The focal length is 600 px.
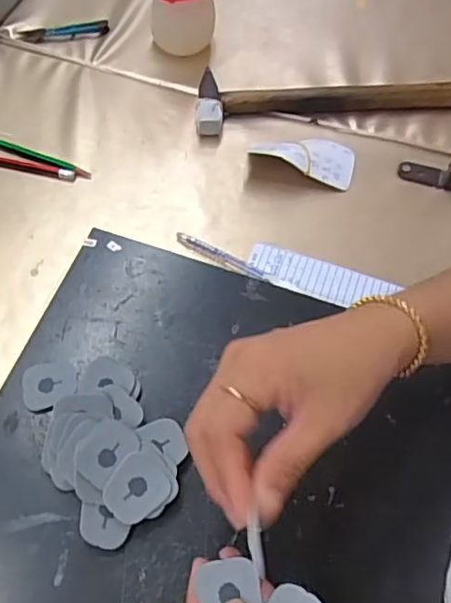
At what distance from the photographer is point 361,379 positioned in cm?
30.4

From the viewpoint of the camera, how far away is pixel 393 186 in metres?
0.549

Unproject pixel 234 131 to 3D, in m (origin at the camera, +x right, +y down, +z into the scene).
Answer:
(0.005, -0.160, 0.571)

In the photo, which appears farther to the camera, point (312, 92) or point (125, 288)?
point (312, 92)

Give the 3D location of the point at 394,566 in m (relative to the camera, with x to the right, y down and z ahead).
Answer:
(0.097, 0.157, 0.374)

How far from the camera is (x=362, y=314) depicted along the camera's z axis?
1.085 feet

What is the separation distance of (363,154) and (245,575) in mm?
386

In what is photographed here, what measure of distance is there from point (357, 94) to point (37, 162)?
0.997ft

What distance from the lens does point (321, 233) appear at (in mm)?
526

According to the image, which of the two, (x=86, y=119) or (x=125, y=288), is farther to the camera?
(x=86, y=119)

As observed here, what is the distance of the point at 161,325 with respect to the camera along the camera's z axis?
1.443 ft

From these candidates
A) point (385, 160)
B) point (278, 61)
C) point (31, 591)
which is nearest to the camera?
point (31, 591)

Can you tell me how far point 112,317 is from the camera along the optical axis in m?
0.439

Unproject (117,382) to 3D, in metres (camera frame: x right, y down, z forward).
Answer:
(-0.075, 0.055, 0.403)

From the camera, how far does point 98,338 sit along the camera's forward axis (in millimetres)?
430

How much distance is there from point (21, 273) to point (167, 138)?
0.192 metres

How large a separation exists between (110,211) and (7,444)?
21.9cm

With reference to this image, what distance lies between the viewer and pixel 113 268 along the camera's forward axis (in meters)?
0.457

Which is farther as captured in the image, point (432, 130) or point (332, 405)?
point (432, 130)

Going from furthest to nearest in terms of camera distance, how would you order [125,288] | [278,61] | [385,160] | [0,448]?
1. [278,61]
2. [385,160]
3. [125,288]
4. [0,448]

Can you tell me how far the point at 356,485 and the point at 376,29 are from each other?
49.8cm

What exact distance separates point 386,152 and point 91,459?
1.256 ft

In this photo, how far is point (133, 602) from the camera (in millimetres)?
348
